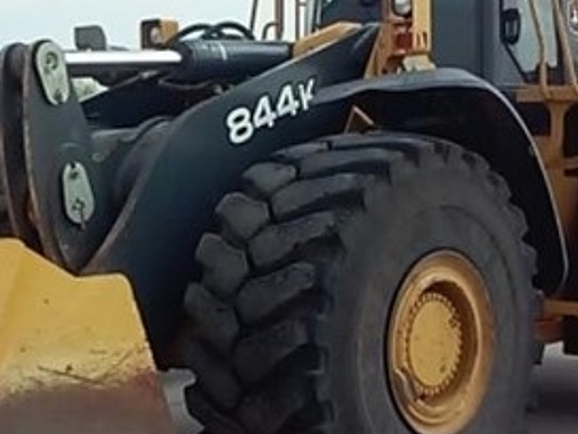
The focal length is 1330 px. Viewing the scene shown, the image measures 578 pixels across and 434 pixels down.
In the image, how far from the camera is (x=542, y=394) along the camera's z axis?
22.6 ft

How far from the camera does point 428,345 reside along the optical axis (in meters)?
4.19

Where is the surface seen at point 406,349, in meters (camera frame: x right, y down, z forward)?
(0.35, 0.40, 4.09)

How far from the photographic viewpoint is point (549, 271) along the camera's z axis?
16.7 ft

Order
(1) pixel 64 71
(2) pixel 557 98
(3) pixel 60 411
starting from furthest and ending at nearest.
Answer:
(2) pixel 557 98, (1) pixel 64 71, (3) pixel 60 411

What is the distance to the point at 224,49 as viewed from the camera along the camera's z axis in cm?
473

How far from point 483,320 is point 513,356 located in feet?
0.63

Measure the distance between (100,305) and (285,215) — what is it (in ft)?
2.97

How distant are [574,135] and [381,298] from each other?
1.92m

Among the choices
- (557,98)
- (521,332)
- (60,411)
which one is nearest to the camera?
(60,411)

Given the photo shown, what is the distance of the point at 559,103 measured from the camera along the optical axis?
544cm

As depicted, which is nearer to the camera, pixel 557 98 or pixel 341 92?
pixel 341 92

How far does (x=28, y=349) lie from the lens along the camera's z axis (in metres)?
2.81

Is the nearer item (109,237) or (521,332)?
(109,237)

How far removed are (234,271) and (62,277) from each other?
84cm

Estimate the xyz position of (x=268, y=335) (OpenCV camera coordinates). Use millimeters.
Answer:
(-55, 322, 3646)

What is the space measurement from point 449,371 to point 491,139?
2.97ft

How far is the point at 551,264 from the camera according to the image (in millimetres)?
5057

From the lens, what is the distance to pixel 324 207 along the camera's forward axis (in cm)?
382

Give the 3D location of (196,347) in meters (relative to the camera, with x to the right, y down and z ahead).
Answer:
(-0.26, 0.37, 3.72)

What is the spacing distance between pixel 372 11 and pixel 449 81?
1.22 meters

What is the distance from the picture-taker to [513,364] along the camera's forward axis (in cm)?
446
